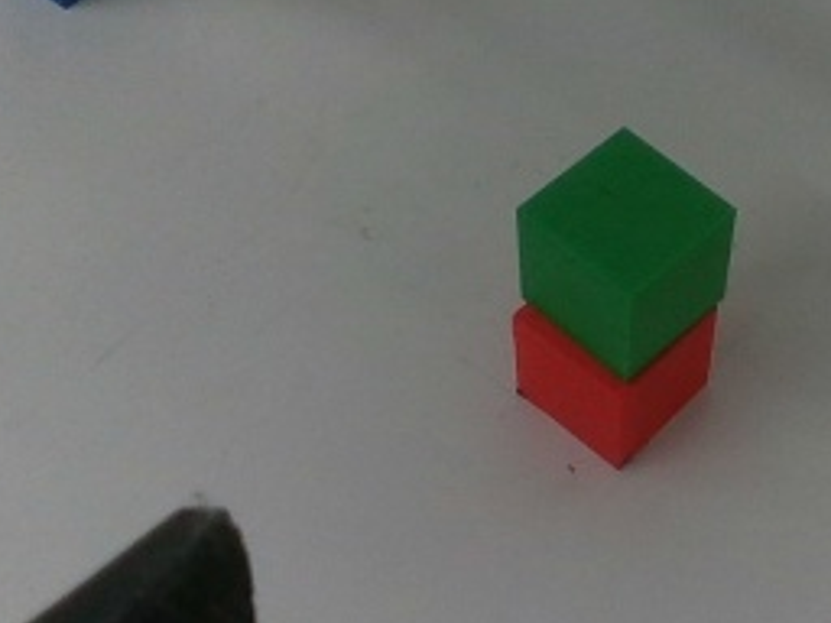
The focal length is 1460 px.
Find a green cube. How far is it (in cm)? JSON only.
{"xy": [628, 228], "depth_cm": 45.2}
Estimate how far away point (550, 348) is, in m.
0.491
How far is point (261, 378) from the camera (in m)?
0.529
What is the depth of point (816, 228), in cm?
58.7
